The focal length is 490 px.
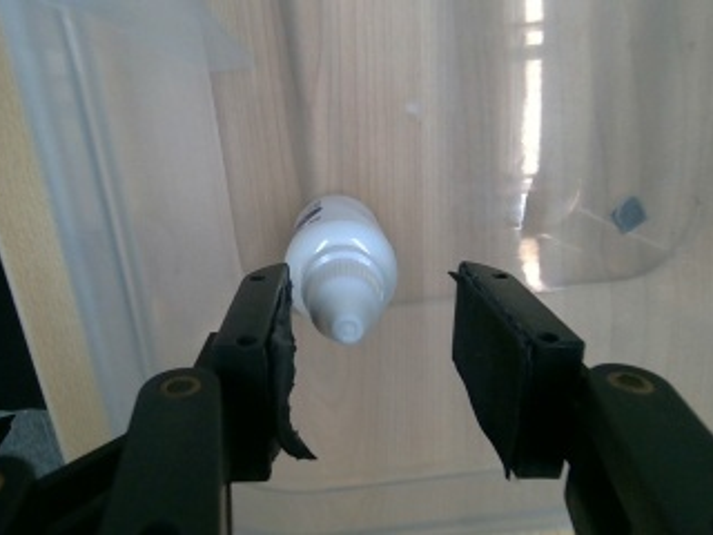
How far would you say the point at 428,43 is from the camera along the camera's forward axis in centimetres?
16.3

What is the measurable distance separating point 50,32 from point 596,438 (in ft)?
0.620

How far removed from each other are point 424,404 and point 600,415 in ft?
0.473

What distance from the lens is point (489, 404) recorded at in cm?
8.7

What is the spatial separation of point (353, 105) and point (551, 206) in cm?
8.2

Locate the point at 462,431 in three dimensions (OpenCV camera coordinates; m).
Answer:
(0.045, 0.070, 0.209)

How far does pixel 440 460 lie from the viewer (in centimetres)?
21.3

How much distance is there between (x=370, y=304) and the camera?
86mm

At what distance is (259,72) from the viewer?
0.530 feet

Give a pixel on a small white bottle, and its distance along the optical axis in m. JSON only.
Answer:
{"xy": [342, 261], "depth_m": 0.092}

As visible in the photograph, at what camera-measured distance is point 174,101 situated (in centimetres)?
16.3

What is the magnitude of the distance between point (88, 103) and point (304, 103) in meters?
0.074

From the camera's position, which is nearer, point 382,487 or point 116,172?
point 116,172

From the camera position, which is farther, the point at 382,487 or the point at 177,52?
the point at 382,487

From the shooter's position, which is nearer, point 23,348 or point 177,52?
point 177,52

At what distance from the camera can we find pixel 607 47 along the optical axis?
0.549ft

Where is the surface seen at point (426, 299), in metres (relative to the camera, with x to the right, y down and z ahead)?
(0.027, 0.013, 0.190)

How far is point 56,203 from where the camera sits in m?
0.170
